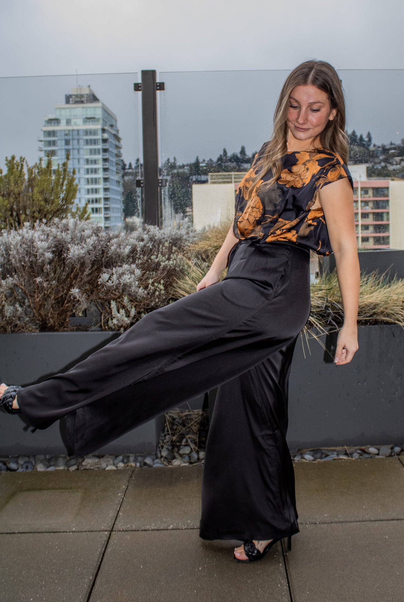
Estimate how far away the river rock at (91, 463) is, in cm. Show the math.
Opposite edges: (81, 464), (100, 463)
True size ≈ 11.5 cm
Apparent size = √((100 − 81)² + (464 − 463)²) = 19 px
Focal length ≈ 440 px
Distance from the camera = focal length × true size / apparent size = 440 × 11.5 / 19 = 266.3 cm
